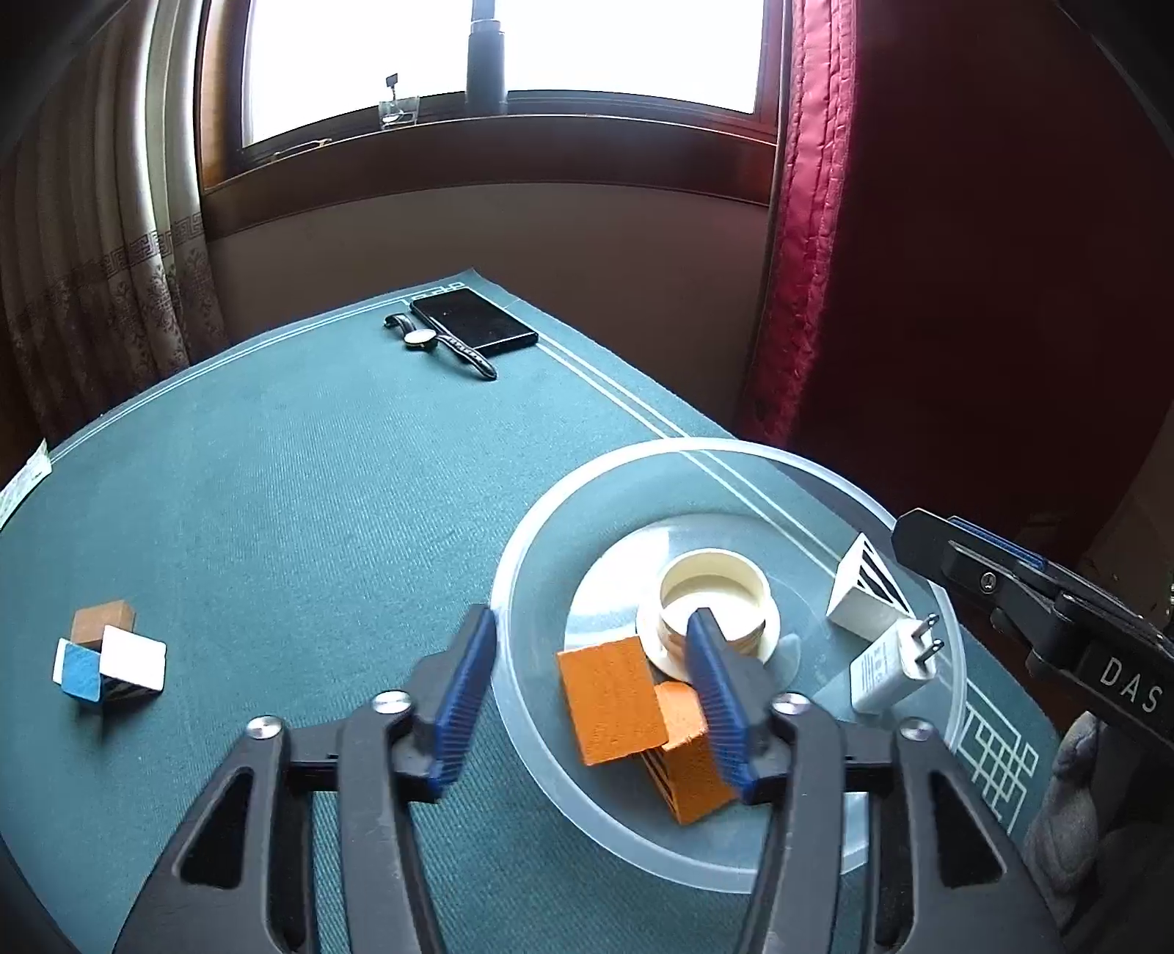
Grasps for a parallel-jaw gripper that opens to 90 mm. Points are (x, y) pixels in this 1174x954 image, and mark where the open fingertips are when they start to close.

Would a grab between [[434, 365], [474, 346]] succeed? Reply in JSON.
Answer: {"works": true}

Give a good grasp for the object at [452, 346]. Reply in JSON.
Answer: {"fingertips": [[445, 374], [490, 350]]}

